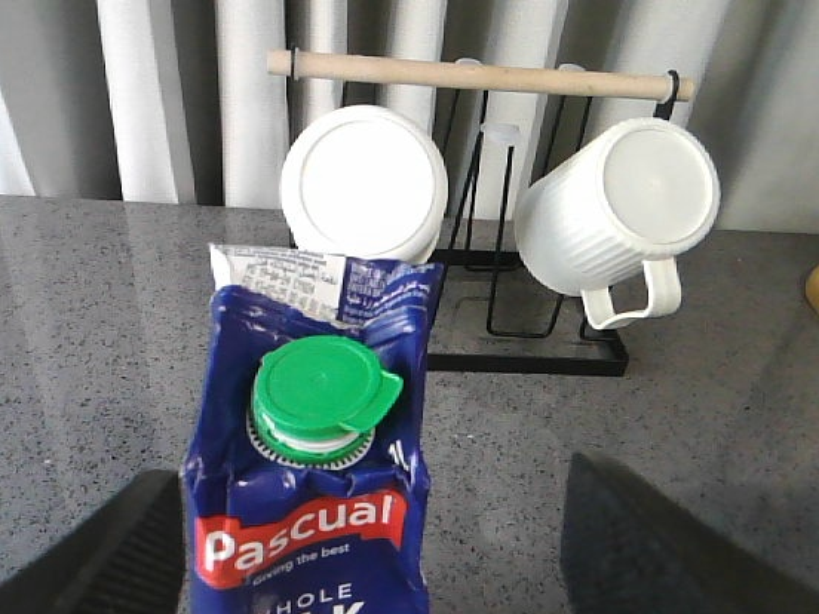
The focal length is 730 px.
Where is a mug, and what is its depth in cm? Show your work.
Pixel: (634, 199)
Edge pixels: (550, 287), (713, 167)
Apparent size = √((713 - 550)² + (287 - 167)²) = 202 px
Real size ≈ 11.0 cm
Distance = focal length · real size / apparent size = 730 · 11.0 / 202 = 39.8 cm
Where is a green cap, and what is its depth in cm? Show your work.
Pixel: (324, 392)
Edge pixels: (274, 451), (357, 343)
Apparent size = √((357 - 274)² + (451 - 343)²) = 136 px
Real size ≈ 3.2 cm
Distance = focal length · real size / apparent size = 730 · 3.2 / 136 = 17.2 cm
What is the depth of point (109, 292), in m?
0.501
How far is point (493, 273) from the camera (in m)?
0.554
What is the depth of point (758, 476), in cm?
42.0
